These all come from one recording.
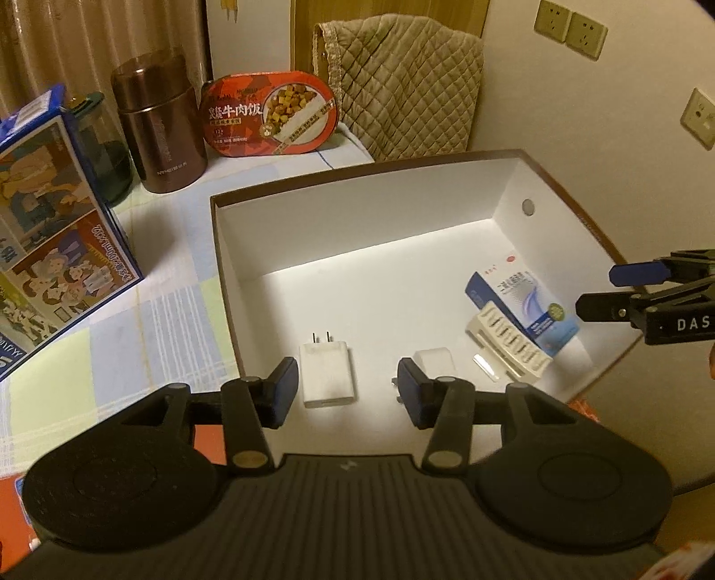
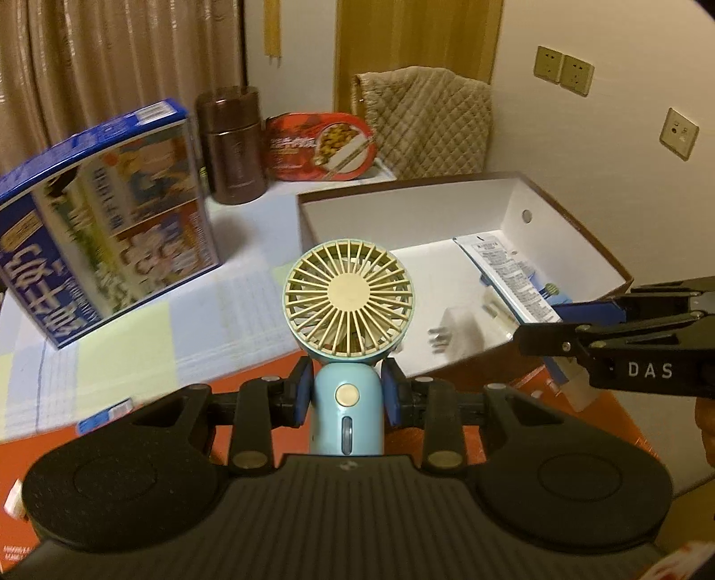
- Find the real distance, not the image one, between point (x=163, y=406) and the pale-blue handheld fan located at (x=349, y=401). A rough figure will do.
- 67 mm
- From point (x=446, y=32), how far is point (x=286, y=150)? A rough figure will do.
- 506 mm
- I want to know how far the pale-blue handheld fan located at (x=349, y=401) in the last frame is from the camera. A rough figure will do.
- 119 mm
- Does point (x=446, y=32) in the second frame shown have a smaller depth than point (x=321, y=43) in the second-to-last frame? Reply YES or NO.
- NO
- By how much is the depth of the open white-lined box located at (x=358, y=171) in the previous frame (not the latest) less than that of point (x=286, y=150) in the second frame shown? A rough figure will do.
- 285 mm
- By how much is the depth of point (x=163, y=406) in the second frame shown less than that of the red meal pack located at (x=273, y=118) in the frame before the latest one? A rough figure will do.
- 359 mm
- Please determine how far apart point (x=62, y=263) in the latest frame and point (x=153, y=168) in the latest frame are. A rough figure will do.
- 152 mm
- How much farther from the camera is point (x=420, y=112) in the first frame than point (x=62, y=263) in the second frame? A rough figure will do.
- 365 mm
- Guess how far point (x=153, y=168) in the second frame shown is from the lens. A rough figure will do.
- 293 mm
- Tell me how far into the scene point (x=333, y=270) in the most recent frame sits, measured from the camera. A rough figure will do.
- 153 mm
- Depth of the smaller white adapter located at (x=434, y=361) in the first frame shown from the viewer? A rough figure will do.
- 250 mm
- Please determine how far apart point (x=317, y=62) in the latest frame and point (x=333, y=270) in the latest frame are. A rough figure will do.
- 701 mm
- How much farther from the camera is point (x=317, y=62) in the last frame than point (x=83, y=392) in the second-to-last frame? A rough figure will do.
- 395 mm
